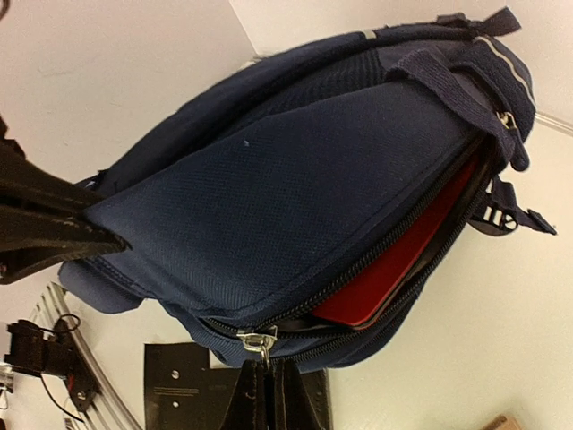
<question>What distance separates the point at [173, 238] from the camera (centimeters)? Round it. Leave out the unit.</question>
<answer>9</answer>
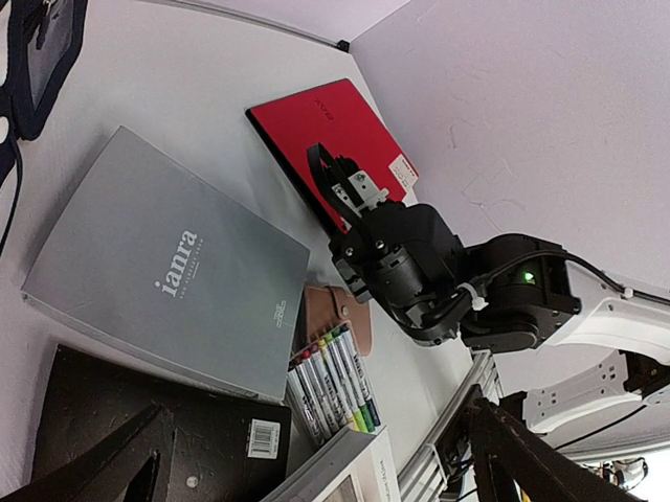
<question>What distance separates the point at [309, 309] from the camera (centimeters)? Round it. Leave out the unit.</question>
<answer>37</answer>
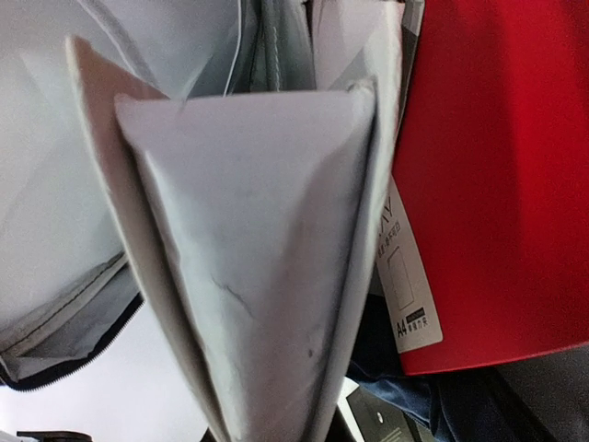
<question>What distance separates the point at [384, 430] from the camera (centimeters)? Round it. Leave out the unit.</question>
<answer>25</answer>
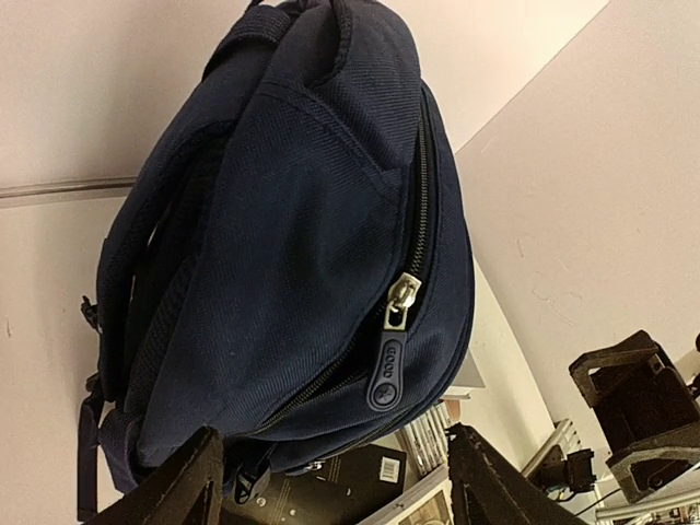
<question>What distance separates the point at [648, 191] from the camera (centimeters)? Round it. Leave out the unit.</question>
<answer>57</answer>
